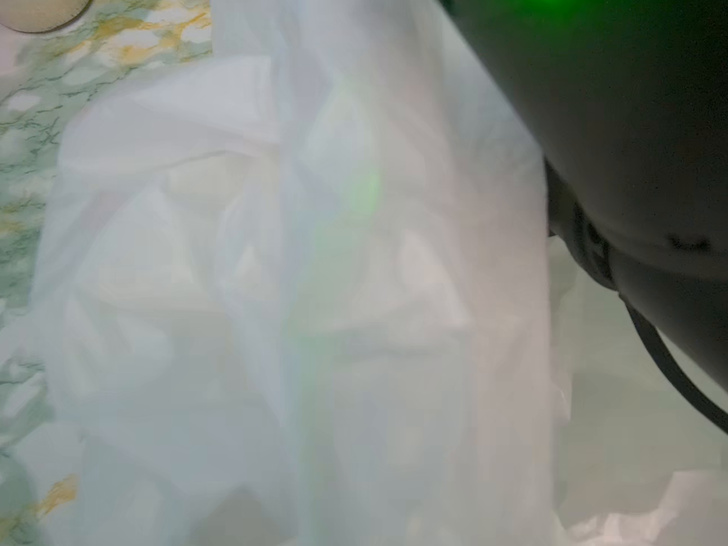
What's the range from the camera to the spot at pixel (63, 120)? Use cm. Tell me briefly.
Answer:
Estimated at 26.3 centimetres.
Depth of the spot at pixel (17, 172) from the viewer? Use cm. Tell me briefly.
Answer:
Somewhere near 25.7 centimetres.
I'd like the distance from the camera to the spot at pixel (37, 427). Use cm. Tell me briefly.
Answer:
22.6 centimetres from the camera.
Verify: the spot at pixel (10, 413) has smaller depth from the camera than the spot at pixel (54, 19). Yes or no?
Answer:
yes
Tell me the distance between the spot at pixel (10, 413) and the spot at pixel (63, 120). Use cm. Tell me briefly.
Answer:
Somewhere around 15.9 centimetres.
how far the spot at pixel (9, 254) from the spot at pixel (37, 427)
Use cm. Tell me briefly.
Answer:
I get 9.1 centimetres.
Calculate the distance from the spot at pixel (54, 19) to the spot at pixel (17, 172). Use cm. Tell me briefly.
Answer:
~10.1 centimetres
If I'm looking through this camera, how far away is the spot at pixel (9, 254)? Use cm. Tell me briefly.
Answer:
Somewhere near 24.7 centimetres.
